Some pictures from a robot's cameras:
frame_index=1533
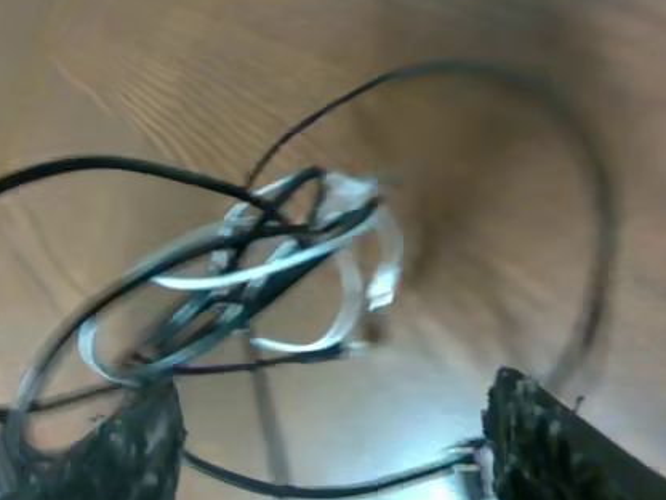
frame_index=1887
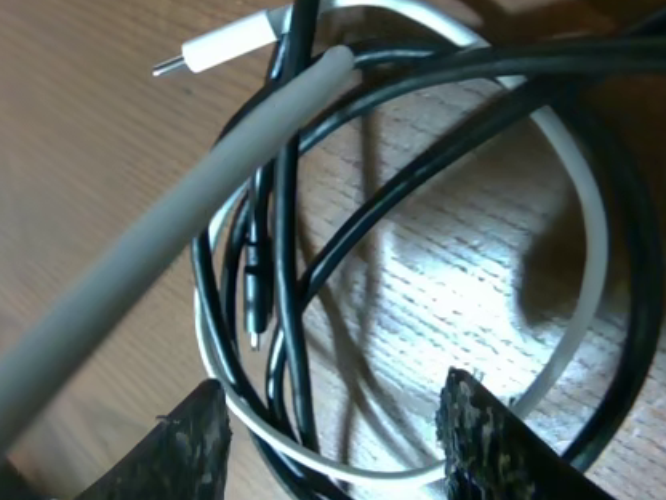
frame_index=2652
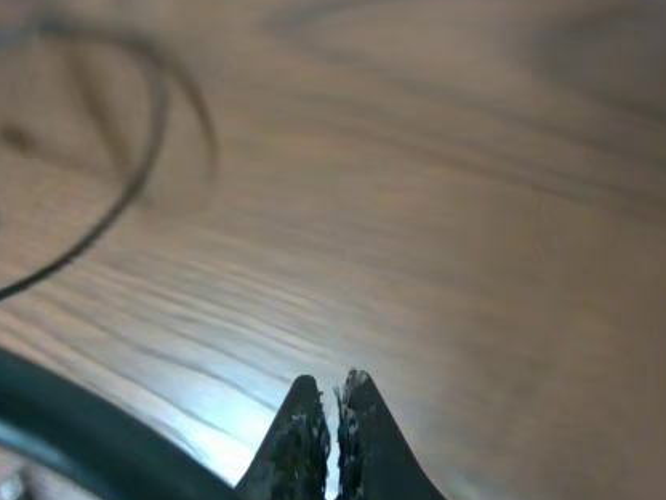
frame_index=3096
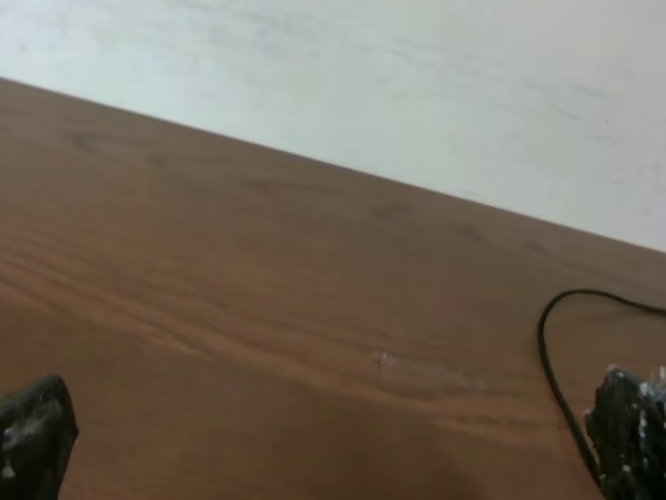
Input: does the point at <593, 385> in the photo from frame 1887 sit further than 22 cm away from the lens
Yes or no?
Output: No.
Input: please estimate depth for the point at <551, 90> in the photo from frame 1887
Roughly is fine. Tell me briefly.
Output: Around 8 cm.
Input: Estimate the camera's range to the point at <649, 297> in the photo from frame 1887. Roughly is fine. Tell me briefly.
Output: 9 cm.
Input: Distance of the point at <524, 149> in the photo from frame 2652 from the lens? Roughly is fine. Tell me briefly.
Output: 25 cm from the camera.
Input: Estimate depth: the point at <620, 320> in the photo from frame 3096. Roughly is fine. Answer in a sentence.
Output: The point at <620, 320> in the photo from frame 3096 sits about 47 cm away.
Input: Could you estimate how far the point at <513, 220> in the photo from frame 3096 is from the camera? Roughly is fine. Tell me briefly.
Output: Approximately 60 cm.
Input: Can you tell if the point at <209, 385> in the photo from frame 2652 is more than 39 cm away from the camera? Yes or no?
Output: No.
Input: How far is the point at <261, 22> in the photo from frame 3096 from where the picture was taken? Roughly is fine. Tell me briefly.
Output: Around 56 cm.
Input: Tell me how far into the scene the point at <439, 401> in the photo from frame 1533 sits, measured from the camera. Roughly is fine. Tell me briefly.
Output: Around 30 cm.
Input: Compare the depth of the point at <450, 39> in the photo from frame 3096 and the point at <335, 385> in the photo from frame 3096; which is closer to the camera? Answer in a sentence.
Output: The nearer one is the point at <335, 385> in the photo from frame 3096.
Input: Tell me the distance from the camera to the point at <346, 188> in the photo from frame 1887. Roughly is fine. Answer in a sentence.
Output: It's about 12 cm away.
